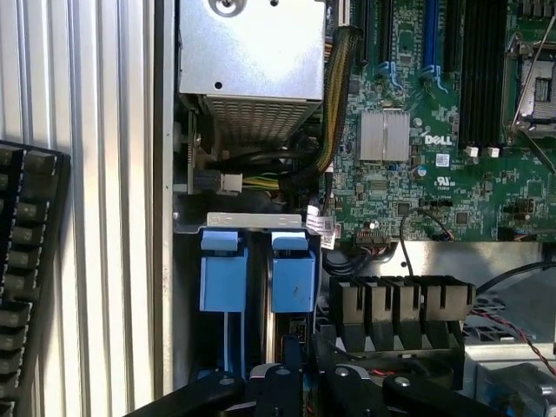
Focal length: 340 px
depth check: the spot at pixel (30, 323) vs the spot at pixel (294, 124), which is farther
Answer in a sentence.

It would be the spot at pixel (30, 323).

Of the spot at pixel (348, 299) and the spot at pixel (73, 397), which is a longer way from the camera? Answer in a sentence.

The spot at pixel (73, 397) sits farther back.

How far from the camera would you say the spot at pixel (241, 300) is? No need to be exact. Tell me briefly.

161 mm or so.

Could you tell me how far apart the spot at pixel (30, 323) and the spot at pixel (60, 36) really are? No need to be exact. Answer in a sentence.

They're about 245 mm apart.

Could you estimate how far the spot at pixel (60, 36) is from the camera? No need to be exact. Answer in a sentence.

I'd estimate 290 mm.

